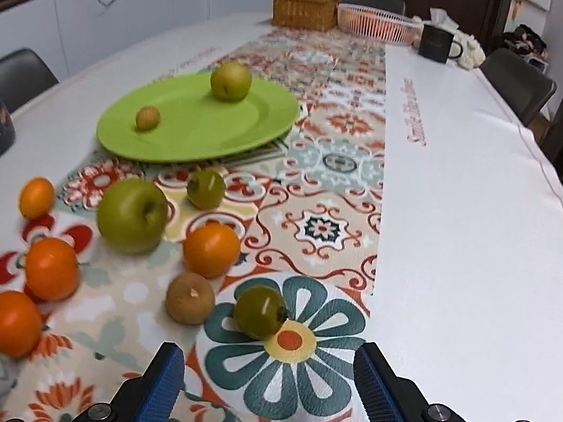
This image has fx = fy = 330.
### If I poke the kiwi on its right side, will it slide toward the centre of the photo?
No.

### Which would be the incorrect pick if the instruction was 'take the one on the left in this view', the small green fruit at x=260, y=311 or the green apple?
The small green fruit.

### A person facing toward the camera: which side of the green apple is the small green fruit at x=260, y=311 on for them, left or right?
Left.

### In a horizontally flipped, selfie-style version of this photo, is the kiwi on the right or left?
Right.

